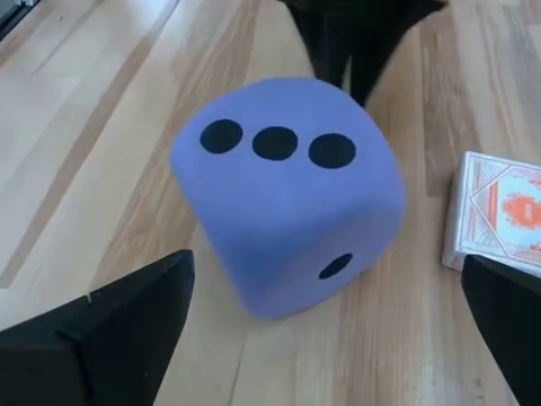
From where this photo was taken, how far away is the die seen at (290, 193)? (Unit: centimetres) 11.9 centimetres.
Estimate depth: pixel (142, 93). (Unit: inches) 11.2 inches.
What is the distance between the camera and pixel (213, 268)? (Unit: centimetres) 19.9 centimetres.
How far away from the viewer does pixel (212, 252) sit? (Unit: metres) 0.205 metres.
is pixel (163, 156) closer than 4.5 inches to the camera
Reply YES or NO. NO.
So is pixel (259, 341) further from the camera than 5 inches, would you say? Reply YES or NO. YES.
